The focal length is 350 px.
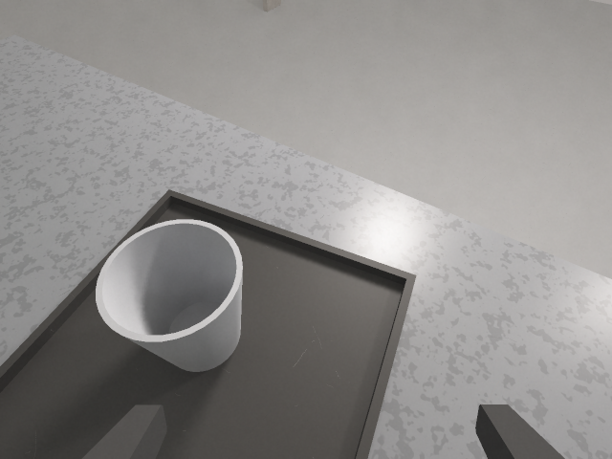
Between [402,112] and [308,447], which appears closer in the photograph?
[308,447]

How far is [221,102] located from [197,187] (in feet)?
6.458

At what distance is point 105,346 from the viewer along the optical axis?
22.7 centimetres

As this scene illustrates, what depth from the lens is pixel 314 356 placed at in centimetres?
22.5

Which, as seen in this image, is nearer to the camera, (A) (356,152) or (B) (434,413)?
(B) (434,413)

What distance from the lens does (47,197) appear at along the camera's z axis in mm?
312

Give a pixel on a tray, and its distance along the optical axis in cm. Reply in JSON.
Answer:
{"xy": [240, 405], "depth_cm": 20.6}

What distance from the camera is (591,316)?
24.9cm

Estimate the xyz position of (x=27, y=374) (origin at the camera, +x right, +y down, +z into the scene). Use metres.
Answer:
(-0.169, 0.088, 0.215)

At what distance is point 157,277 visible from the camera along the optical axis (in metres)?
0.210

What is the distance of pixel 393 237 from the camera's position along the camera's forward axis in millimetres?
290

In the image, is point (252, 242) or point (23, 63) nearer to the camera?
point (252, 242)

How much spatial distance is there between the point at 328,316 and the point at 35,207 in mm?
267

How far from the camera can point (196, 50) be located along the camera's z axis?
8.286 feet

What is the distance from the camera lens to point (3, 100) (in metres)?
0.405

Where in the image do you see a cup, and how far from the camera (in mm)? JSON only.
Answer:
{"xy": [176, 293], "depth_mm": 227}

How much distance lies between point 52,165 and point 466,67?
8.863ft

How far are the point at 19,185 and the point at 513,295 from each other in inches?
16.66

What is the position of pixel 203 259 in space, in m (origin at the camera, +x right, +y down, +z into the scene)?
(-0.062, 0.018, 0.214)
